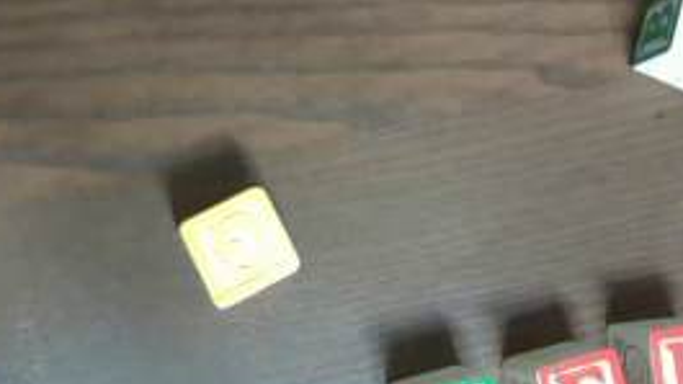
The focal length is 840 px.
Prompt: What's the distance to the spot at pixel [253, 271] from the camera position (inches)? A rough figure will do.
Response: 11 in

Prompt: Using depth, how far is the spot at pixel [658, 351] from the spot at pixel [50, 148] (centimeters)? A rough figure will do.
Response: 22 cm

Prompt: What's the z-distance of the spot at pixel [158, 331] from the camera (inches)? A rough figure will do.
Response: 12 in

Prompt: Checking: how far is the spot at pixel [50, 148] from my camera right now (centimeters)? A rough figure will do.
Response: 29 cm

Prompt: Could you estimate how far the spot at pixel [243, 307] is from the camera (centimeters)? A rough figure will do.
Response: 30 cm

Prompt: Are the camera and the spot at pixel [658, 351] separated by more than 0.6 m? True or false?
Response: false

